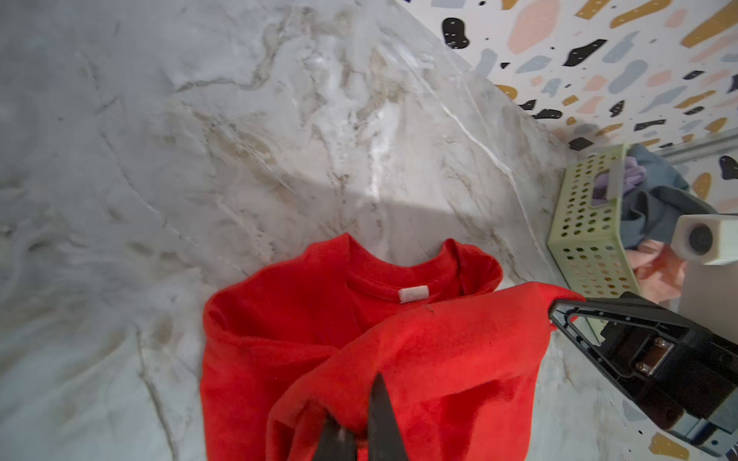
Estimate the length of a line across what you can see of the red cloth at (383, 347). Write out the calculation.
Real size ≈ 21.7 cm
Edges: (206, 347), (546, 347)
Size in pixels = 546 − 206 = 340 px
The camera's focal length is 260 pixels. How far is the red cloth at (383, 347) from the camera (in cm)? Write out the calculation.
Distance from the camera = focal length × real size ÷ size in pixels = 260 × 21.7 ÷ 340 = 16.6 cm
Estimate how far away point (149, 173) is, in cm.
13.2
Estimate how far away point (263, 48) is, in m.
0.17
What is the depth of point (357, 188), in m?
0.20
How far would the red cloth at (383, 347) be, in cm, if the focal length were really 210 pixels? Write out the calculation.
Distance from the camera = focal length × real size ÷ size in pixels = 210 × 21.7 ÷ 340 = 13.4 cm
